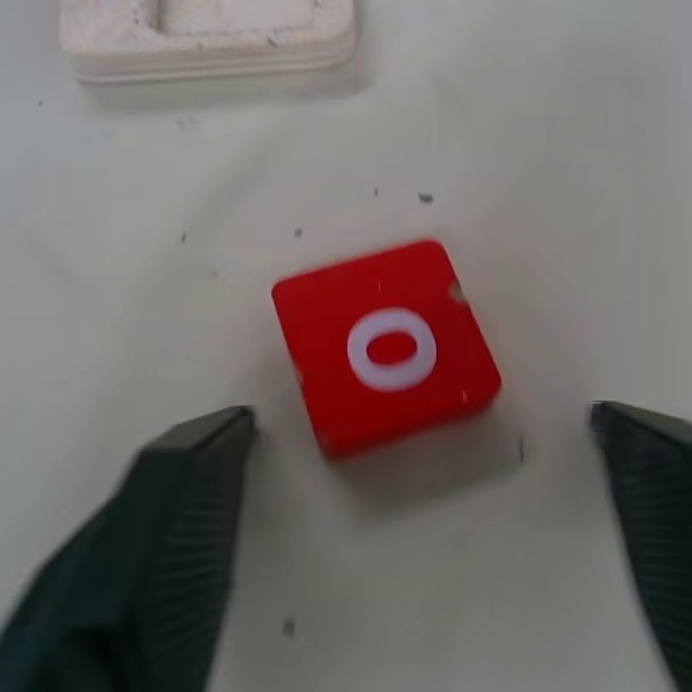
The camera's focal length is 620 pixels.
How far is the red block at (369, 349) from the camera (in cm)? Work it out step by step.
Physical span ≈ 3.1 cm
Edges: (298, 372), (473, 316)
Apparent span = √((473 - 298)² + (372 - 316)²) = 184 px
Depth = focal length · physical span / apparent span = 620 · 3.1 / 184 = 10.4 cm
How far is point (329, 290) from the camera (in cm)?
10.5
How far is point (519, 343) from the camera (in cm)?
11.6
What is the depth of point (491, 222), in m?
0.124
